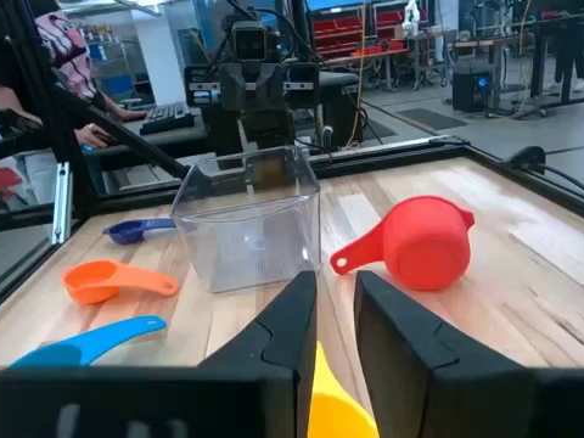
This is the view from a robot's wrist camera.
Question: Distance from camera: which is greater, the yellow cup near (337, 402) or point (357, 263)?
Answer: point (357, 263)

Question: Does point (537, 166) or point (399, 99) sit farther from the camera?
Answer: point (399, 99)

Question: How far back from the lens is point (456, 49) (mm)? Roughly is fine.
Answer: about 3937 mm

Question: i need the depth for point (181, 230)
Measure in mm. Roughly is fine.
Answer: about 401 mm

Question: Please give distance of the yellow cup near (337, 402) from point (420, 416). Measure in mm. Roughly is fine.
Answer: about 183 mm

